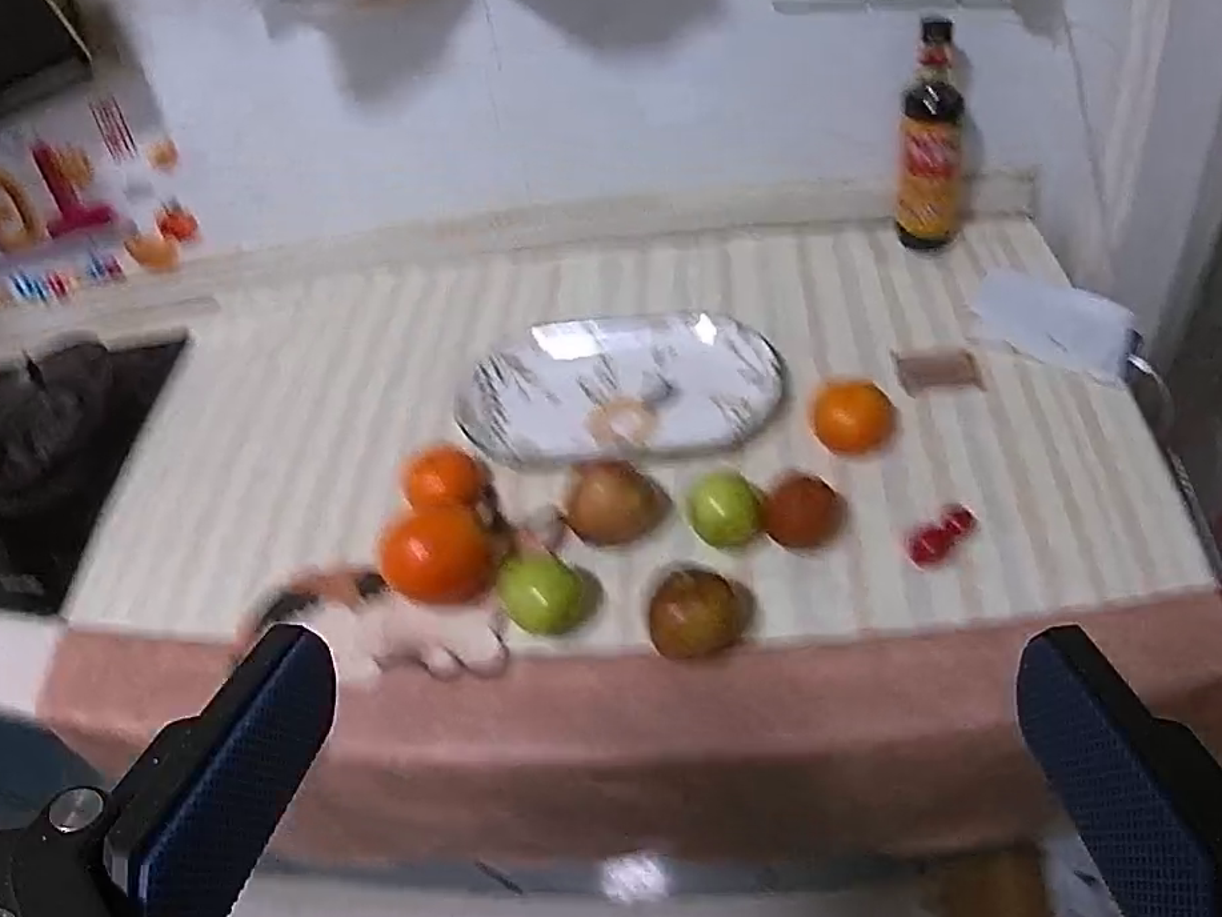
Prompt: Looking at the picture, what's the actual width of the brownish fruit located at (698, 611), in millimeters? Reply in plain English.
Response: The brownish fruit located at (698, 611) measures 67mm across.

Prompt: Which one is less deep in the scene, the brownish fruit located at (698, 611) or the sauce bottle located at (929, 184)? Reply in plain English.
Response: Weighing the brownish fruit located at (698, 611) against the sauce bottle located at (929, 184) for camera distance, the nearer is the brownish fruit.

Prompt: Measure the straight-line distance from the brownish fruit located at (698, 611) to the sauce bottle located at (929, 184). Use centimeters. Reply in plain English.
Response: The brownish fruit located at (698, 611) and the sauce bottle located at (929, 184) sit about 48.9cm from each other.

